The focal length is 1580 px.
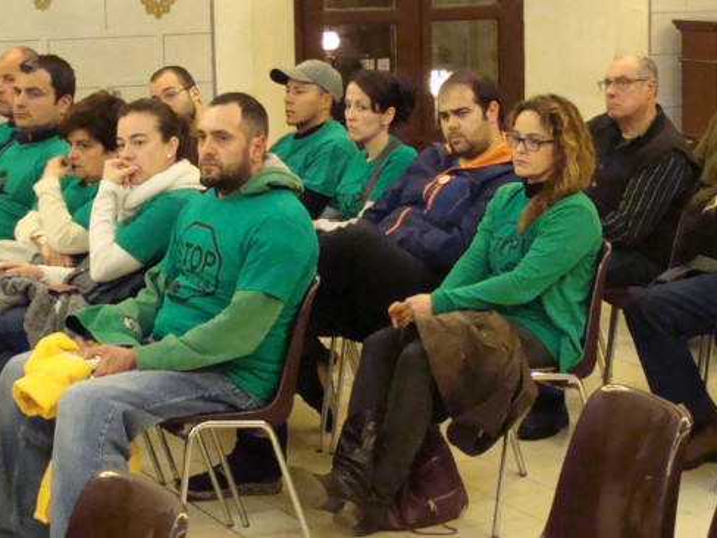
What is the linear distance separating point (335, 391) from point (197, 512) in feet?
3.39

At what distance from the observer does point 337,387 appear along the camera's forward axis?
17.9 ft

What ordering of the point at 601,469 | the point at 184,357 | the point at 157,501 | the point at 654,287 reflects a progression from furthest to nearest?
the point at 654,287
the point at 184,357
the point at 601,469
the point at 157,501

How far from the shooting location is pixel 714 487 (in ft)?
15.3

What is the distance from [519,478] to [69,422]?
61.8 inches

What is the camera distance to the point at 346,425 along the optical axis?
428cm

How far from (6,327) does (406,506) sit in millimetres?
1258

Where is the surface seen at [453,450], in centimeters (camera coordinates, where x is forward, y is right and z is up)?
(517, 31, -59)

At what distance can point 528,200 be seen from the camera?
4.54m

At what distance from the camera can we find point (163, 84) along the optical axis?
6399 millimetres

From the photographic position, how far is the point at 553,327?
445cm

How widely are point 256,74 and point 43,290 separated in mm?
3407

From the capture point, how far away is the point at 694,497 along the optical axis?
15.0ft

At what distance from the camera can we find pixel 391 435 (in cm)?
423

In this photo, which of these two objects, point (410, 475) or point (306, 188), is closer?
point (410, 475)

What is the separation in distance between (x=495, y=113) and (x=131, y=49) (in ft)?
9.78

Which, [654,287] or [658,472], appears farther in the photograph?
[654,287]

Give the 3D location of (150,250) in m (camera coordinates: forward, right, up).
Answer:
(4.51, -0.59, 0.05)

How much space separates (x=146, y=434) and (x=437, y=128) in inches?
164

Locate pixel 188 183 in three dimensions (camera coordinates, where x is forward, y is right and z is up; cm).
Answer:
(453, -49, 25)

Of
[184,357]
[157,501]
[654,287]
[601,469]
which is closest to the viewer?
[157,501]

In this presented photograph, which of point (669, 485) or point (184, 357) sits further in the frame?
point (184, 357)

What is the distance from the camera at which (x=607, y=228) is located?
17.5 ft
